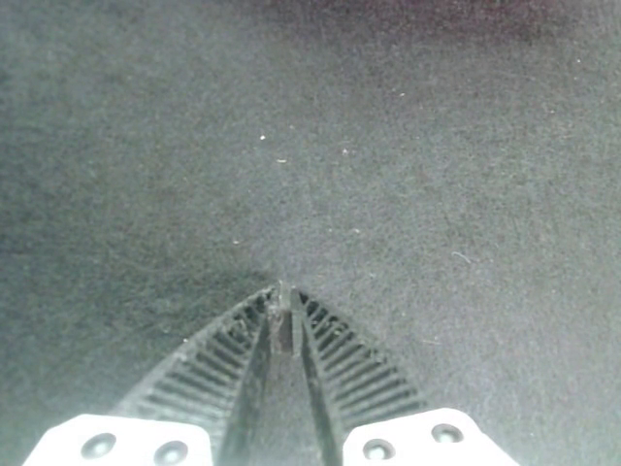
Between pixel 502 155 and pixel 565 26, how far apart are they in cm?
5.9

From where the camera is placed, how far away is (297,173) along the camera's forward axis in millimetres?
144

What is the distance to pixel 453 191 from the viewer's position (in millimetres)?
154

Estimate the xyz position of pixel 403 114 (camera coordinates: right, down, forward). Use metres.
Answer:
(0.028, -0.042, 0.153)

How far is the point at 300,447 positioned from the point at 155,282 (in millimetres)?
68

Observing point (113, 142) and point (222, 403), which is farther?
point (113, 142)

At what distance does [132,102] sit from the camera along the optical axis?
13.7cm

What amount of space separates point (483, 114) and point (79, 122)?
0.135 m

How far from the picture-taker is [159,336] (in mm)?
128

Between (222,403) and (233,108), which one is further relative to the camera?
(233,108)

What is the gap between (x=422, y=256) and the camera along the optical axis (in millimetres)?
150

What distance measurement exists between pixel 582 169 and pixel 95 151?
16.9 cm

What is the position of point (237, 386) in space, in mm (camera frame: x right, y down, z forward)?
(-18, 32, 91)

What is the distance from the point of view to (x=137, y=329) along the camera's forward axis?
5.01 inches

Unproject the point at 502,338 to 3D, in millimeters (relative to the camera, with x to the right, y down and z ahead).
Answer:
(61, 36, 150)

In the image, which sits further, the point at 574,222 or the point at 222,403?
the point at 574,222

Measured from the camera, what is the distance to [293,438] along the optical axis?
0.448ft

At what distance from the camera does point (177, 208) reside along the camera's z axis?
137mm

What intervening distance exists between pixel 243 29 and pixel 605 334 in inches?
6.58

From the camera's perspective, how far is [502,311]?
0.496 ft

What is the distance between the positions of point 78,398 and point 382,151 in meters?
0.119
